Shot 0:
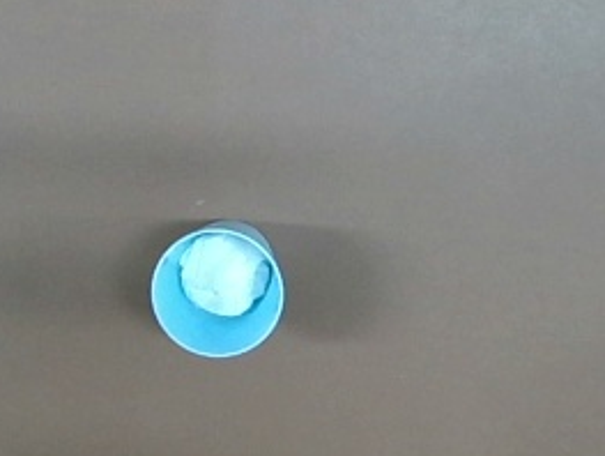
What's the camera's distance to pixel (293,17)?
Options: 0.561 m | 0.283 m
0.561 m
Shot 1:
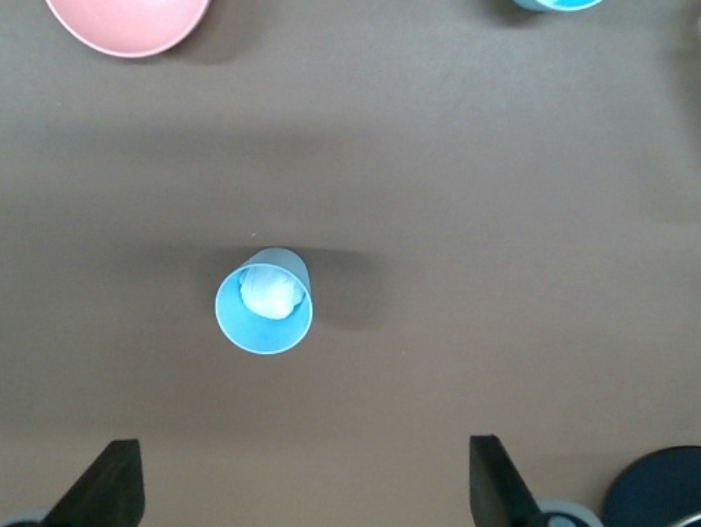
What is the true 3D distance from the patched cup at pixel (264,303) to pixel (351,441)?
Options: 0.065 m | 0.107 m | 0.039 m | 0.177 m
0.177 m
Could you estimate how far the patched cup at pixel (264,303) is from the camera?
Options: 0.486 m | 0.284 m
0.486 m
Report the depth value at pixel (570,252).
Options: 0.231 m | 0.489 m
0.489 m
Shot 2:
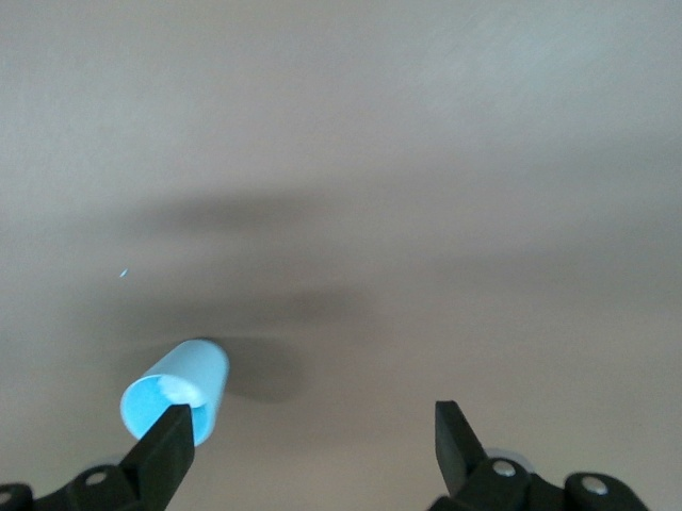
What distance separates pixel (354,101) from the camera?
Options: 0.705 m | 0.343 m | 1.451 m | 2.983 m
0.343 m
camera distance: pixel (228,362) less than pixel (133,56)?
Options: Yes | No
No
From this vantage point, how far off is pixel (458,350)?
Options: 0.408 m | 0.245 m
0.408 m
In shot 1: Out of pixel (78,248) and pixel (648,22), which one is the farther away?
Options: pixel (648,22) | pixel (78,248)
pixel (78,248)
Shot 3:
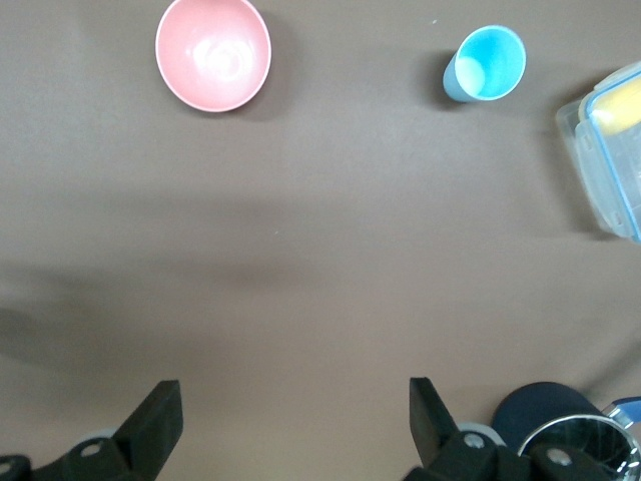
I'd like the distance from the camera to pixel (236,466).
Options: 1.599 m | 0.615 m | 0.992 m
0.615 m
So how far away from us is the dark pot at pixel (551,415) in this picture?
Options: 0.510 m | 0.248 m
0.510 m
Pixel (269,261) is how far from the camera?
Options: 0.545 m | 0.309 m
0.545 m
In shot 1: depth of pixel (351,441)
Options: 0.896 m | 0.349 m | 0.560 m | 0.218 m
0.560 m
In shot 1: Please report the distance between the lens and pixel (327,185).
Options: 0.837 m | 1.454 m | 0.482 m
0.482 m
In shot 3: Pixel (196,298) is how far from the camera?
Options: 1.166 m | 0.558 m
0.558 m
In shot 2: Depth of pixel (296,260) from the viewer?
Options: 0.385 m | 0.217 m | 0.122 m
0.385 m
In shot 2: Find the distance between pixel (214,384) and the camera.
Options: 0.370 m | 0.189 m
0.370 m
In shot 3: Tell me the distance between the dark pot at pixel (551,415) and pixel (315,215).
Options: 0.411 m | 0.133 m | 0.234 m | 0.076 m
0.411 m
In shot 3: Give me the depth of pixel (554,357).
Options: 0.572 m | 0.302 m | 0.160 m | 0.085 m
0.572 m
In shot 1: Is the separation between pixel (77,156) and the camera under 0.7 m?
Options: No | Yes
Yes
